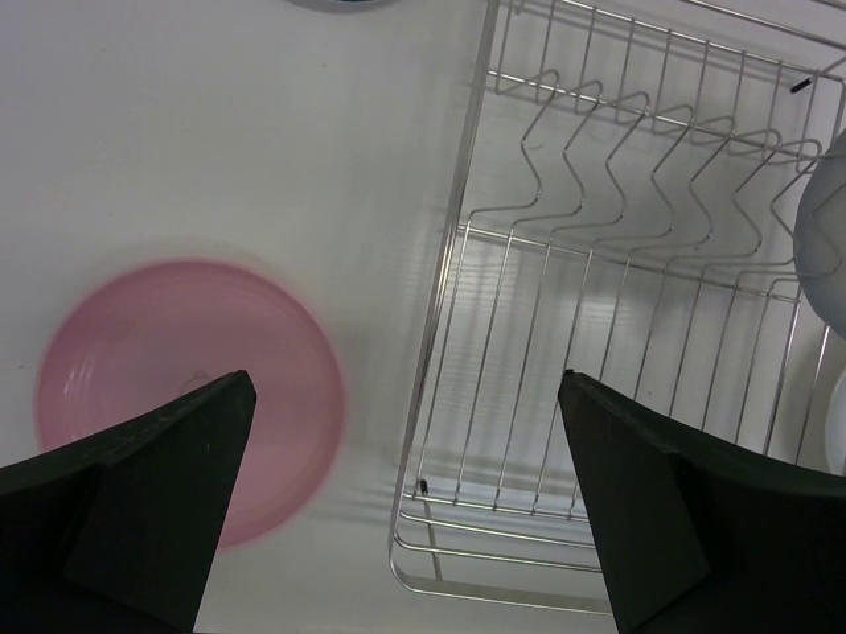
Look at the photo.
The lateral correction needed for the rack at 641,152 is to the right.
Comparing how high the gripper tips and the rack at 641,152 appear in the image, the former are lower.
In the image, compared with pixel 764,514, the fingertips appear higher.
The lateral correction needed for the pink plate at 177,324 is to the left.
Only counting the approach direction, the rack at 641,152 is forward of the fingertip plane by 10.4 in.
